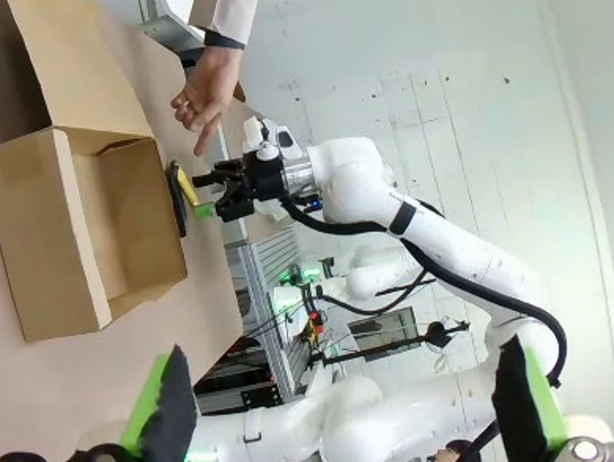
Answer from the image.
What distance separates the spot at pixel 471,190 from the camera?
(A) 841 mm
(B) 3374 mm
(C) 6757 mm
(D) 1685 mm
B
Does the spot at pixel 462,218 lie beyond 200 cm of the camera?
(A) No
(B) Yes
B
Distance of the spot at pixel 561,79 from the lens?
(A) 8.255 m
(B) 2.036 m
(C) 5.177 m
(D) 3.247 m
D
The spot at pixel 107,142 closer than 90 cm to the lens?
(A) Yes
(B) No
A
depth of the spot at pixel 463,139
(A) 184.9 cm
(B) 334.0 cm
B
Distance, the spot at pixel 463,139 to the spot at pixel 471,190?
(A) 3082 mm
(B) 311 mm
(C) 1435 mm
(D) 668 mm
B
